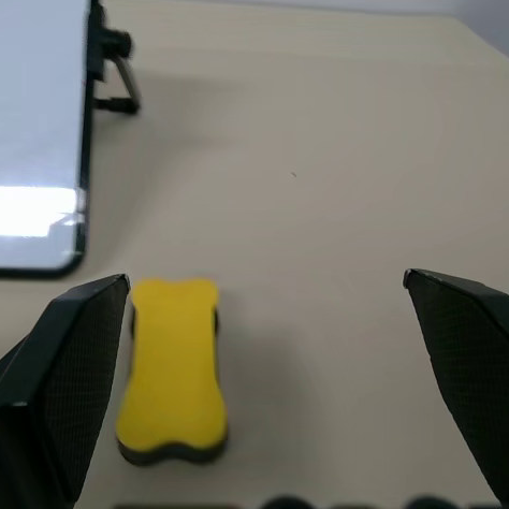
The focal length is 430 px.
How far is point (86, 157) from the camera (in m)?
0.218
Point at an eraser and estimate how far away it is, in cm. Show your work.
Pixel: (171, 364)
Endpoints: (171, 281), (171, 457)
Size in the image = 457 - 281 = 176 px
True size ≈ 7.1 cm
Distance = focal length * true size / size in the image = 430 * 7.1 / 176 = 17.3 cm
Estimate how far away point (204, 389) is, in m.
0.158
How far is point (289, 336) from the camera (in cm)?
19.1
